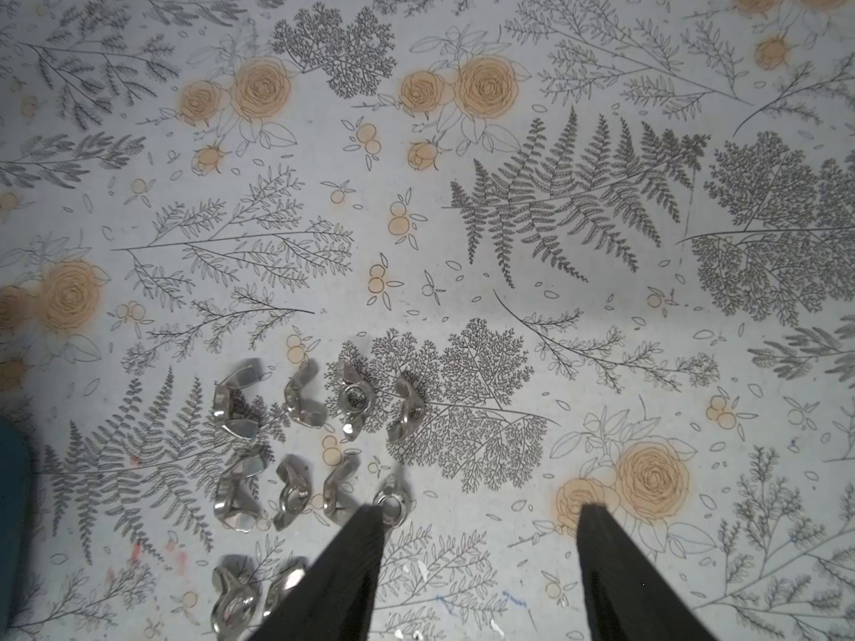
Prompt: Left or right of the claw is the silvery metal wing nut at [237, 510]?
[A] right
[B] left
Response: B

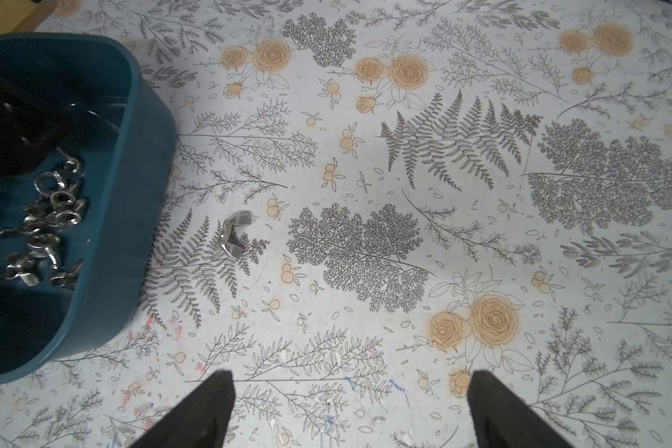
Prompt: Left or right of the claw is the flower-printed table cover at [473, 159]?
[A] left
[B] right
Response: B

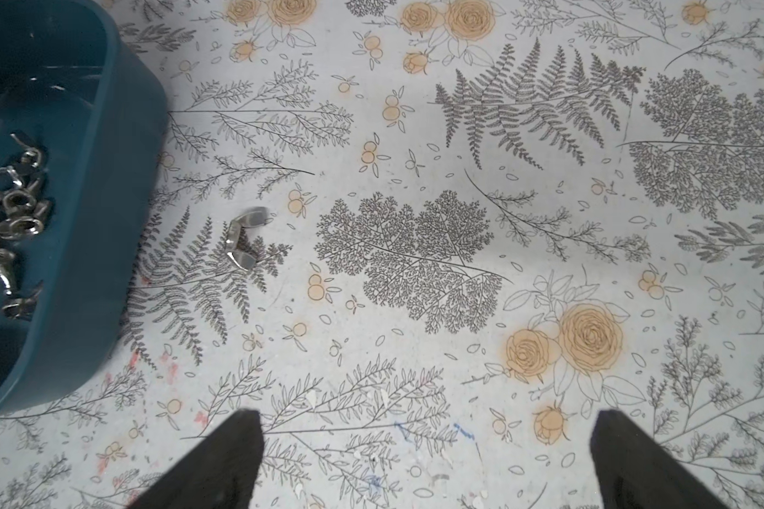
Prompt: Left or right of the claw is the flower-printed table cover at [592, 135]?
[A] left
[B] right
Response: B

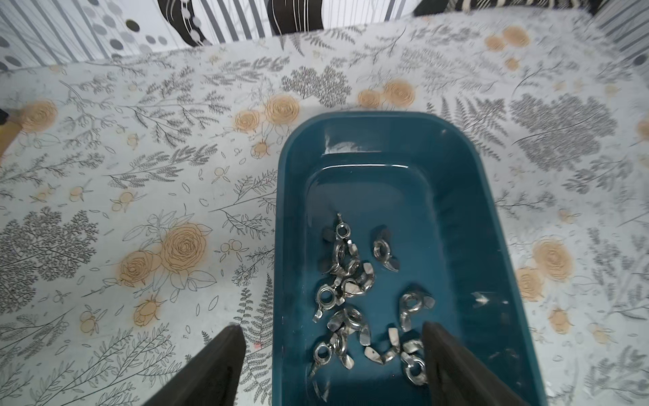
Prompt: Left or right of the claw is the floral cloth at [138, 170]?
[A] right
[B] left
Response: B

